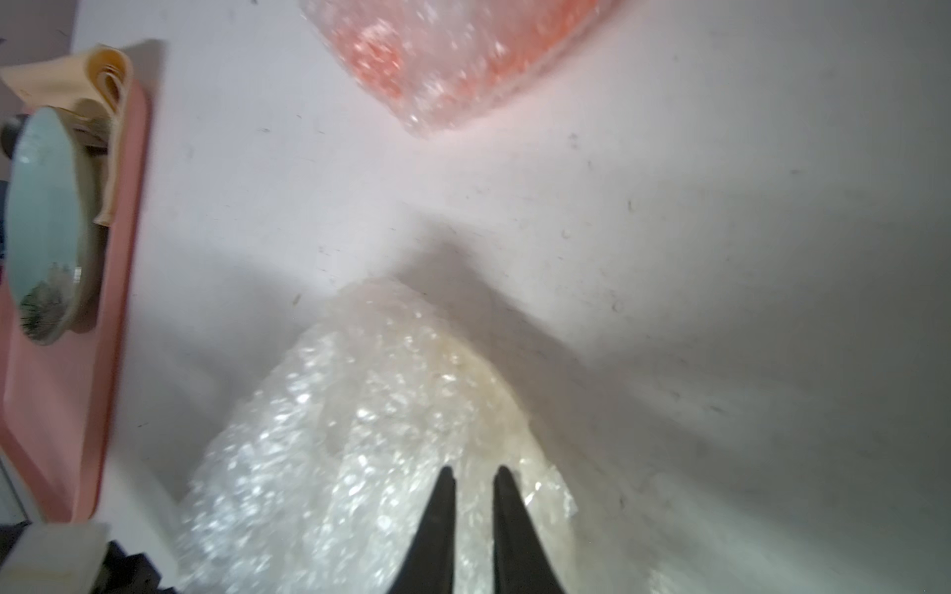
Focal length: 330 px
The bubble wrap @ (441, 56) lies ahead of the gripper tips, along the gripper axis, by 0.072 meters.
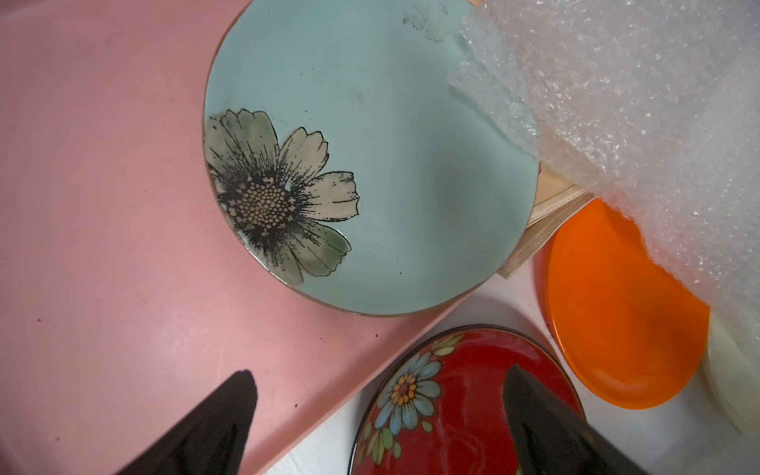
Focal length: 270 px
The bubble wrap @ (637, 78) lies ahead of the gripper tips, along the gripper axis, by 0.115 meters.
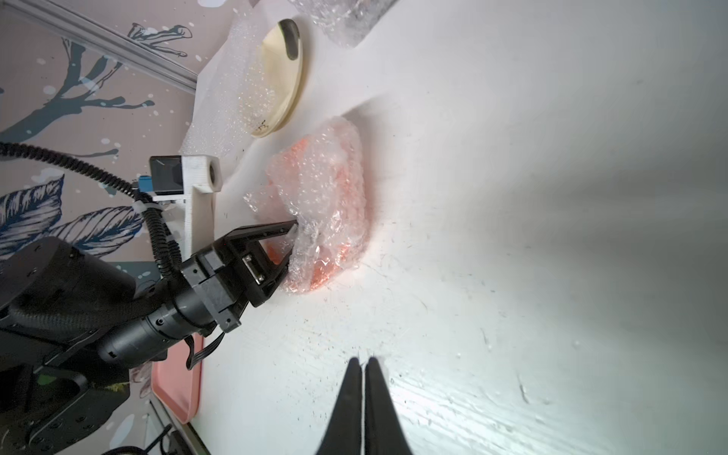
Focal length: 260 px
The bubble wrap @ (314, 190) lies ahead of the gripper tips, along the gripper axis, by 0.143 meters.
